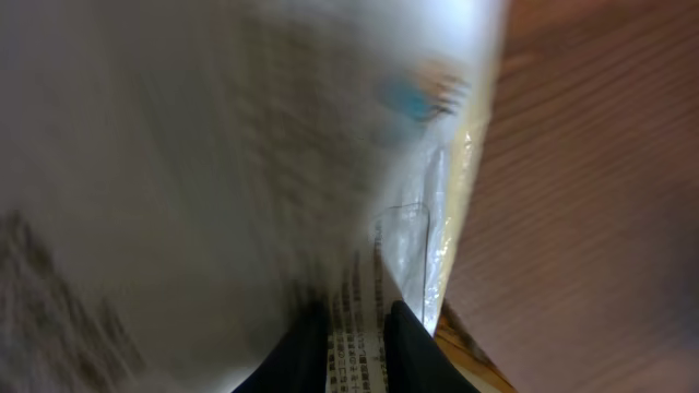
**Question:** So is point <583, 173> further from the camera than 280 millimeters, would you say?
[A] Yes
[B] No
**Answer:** [B]

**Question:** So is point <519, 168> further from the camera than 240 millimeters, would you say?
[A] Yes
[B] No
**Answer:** [B]

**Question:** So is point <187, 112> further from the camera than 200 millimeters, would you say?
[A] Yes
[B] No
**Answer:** [B]

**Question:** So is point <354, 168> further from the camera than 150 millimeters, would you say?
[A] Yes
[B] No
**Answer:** [B]

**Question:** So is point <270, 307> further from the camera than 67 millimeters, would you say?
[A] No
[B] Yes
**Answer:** [B]

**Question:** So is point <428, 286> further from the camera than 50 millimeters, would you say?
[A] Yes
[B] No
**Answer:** [A]

